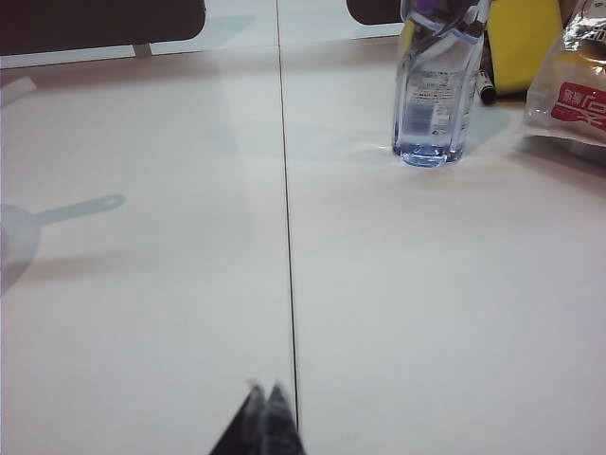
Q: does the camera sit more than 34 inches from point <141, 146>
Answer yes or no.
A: no
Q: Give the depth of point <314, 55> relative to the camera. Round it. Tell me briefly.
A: Estimated at 23 inches.
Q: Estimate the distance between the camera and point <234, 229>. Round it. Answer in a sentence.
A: That's 12 inches.
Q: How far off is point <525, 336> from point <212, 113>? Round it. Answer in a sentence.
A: That's roughly 15 inches.
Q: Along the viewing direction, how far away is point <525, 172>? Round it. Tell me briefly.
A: 13 inches from the camera.
